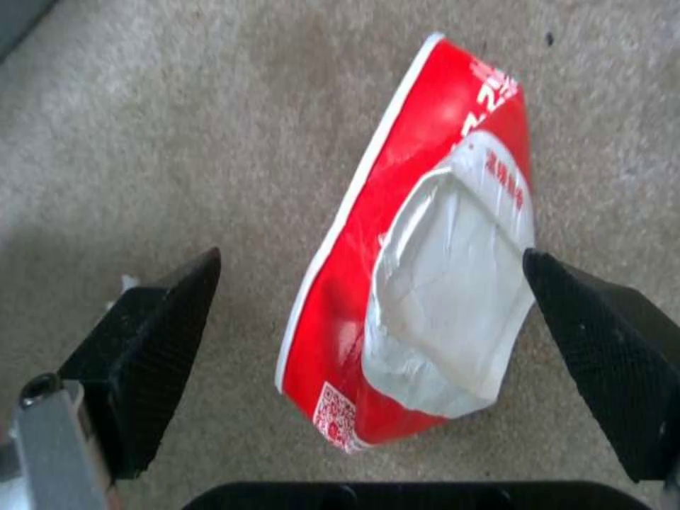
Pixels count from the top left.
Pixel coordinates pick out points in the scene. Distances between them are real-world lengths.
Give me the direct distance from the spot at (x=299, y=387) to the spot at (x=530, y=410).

4.7 inches

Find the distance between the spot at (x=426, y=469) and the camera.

7.2 inches

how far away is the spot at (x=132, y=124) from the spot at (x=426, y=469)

10.4 inches

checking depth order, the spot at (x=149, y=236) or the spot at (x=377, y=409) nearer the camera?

The spot at (x=377, y=409)

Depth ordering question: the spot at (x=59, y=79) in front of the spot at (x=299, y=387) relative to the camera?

No

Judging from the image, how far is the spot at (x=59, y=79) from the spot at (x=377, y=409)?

12.1 inches

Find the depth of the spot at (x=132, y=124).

9.8 inches

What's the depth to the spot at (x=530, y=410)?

6.9 inches

